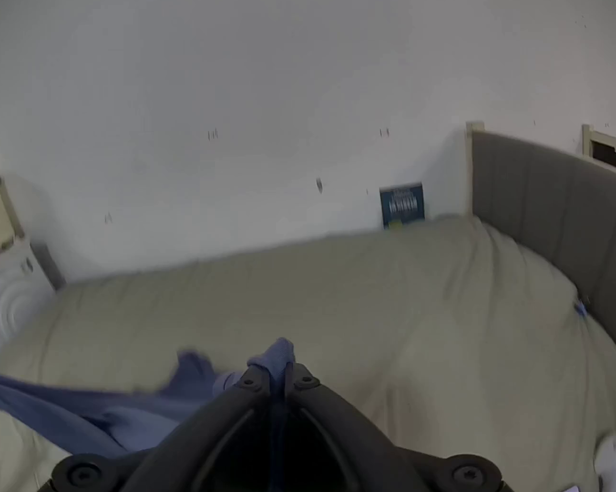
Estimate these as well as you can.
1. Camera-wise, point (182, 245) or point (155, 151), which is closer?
Point (155, 151).
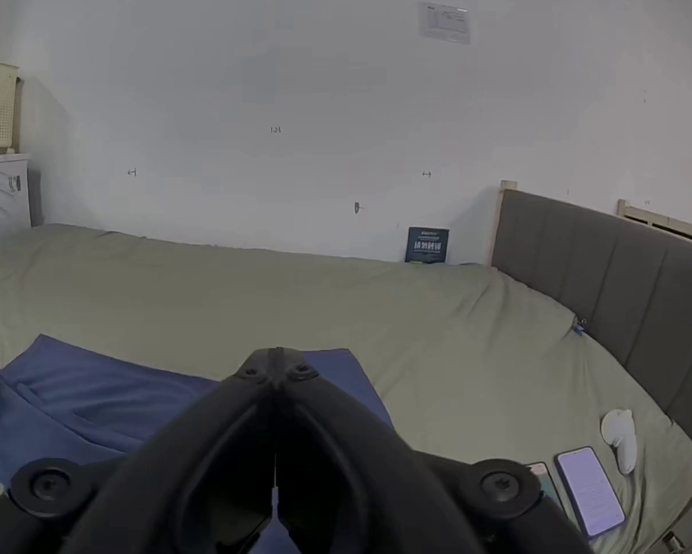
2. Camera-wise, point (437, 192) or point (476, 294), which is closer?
Point (476, 294).
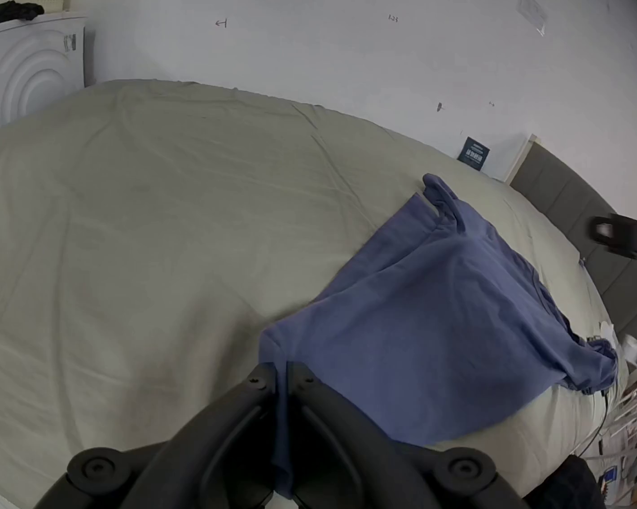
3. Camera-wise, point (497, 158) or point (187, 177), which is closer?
Point (187, 177).
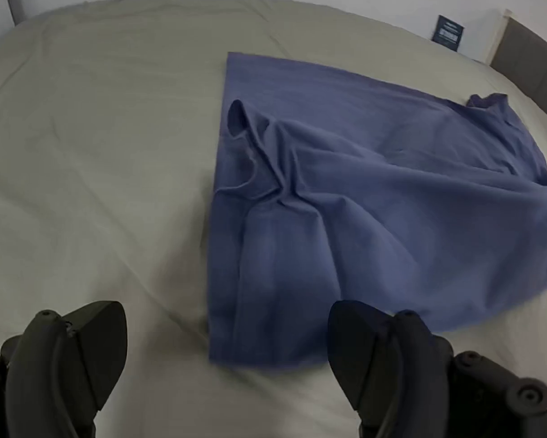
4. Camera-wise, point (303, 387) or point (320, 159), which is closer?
Point (303, 387).
